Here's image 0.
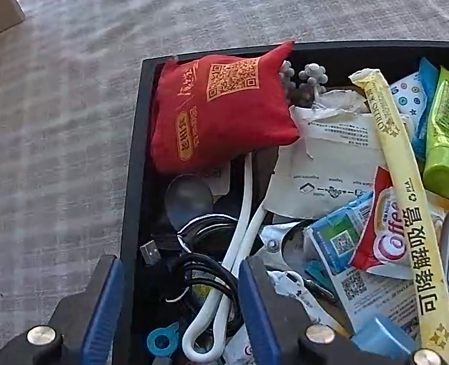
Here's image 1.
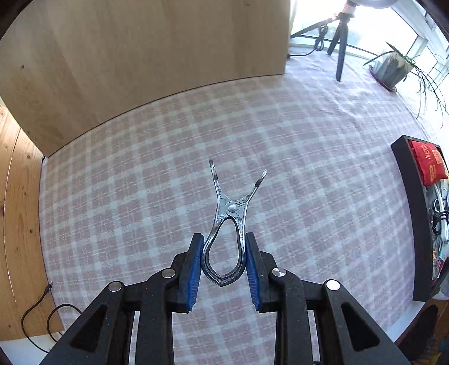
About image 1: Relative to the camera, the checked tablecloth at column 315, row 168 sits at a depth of 0.217 meters.
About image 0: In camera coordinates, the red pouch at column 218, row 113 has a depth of 0.227 meters.
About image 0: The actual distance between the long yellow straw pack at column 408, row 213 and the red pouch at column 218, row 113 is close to 0.128 meters.
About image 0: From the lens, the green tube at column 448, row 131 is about 0.225 meters away.
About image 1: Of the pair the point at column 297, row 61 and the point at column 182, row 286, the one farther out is the point at column 297, row 61.
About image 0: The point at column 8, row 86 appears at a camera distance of 0.391 meters.
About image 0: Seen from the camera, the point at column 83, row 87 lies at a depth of 0.367 meters.
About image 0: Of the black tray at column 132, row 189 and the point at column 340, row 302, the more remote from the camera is the black tray at column 132, row 189.
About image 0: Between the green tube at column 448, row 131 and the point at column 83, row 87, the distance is 0.344 meters.
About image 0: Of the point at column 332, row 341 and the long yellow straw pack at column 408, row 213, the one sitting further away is the long yellow straw pack at column 408, row 213.
